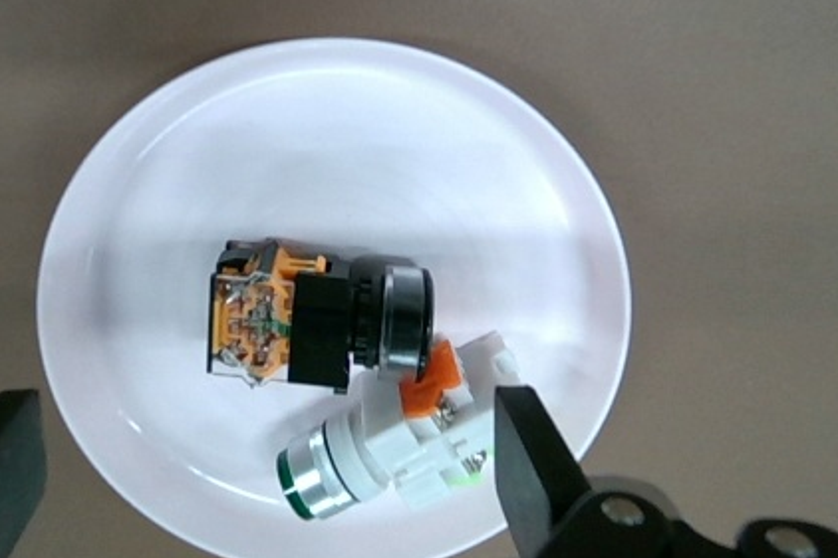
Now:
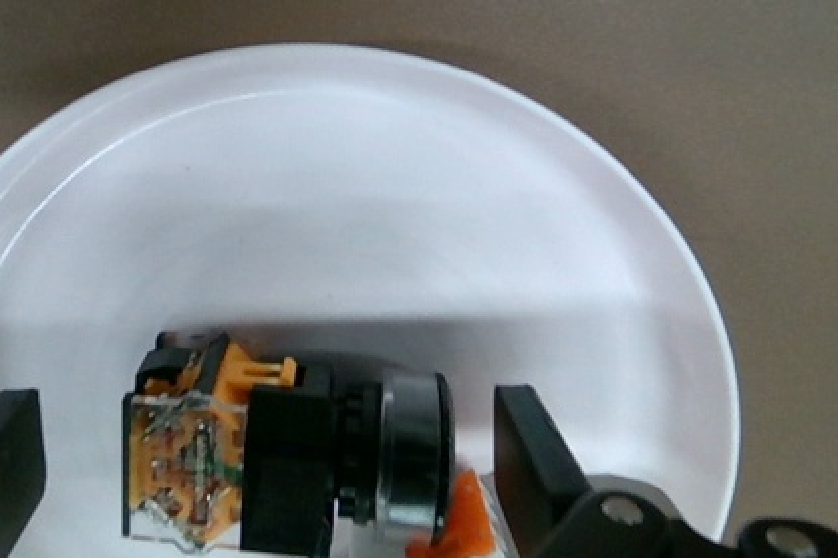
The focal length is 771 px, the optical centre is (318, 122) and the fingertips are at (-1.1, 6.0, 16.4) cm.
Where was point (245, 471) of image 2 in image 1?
[292, 327]
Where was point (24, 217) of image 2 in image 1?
[135, 158]
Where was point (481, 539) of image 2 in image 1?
[451, 379]
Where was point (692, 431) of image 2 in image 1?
[601, 311]
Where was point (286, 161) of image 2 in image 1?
[320, 119]
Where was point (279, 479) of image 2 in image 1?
[315, 333]
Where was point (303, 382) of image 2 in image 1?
[330, 270]
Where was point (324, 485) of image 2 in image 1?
[345, 339]
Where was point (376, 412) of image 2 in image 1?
[380, 292]
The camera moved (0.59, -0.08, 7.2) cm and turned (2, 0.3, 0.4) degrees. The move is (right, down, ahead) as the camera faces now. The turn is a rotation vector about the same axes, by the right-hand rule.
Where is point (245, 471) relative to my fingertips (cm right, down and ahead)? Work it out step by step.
Match in image 1: (292, 327)
Lens distortion: small
With the camera's turn undone = (292, 327) rotated by (-2, -0.3, -0.4) degrees = (289, 356)
Shift in y = 356 - 471 = -115 px
Pixels from centre = 356 - 122 = 234 px
Depth = (focal length · move down - pixels from centre · move ahead) / shift = (771 · (-0.08) - 234 · 7.2) / (-115) = (-61.68 - 1684.8) / (-115) = -1746.48 / (-115) = 15.2 cm
Right of the camera = (x - centre x) · depth / focal length = (245 - 318) · 15.2 / 771 = -1.4 cm
Down from the camera = (y - centre y) · depth / focal length = (471 - 122) · 15.2 / 771 = 6.9 cm
Offset = (right, down, depth) - fingertips = (-1.4, 6.9, 15.2) - (-1.1, 6.0, 16.4) = (-0.3, 0.9, -1.2) cm
Between the fingers? yes
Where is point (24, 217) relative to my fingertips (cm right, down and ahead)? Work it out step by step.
Match in image 1: (135, 158)
Lens distortion: small
With the camera's turn undone = (135, 158) rotated by (-2, -0.3, -0.4) degrees = (131, 186)
Shift in x = 131 - 24 = 107 px
Pixels from centre = 131 - 318 = -187 px
Depth = (focal length · move right - pixels from centre · move ahead) / shift = (771 · 0.59 - (-187) · 7.2) / 107 = (454.89 - (-1346.4)) / 107 = 1801.29 / 107 = 16.8 cm
Right of the camera = (x - centre x) · depth / focal length = (24 - 318) · 16.8 / 771 = -6.4 cm
Down from the camera = (y - centre y) · depth / focal length = (217 - 122) · 16.8 / 771 = 2.1 cm
Offset = (right, down, depth) - fingertips = (-6.4, 2.1, 16.8) - (-1.1, 6.0, 16.4) = (-5.3, -3.9, 0.4) cm
Between the fingers? no
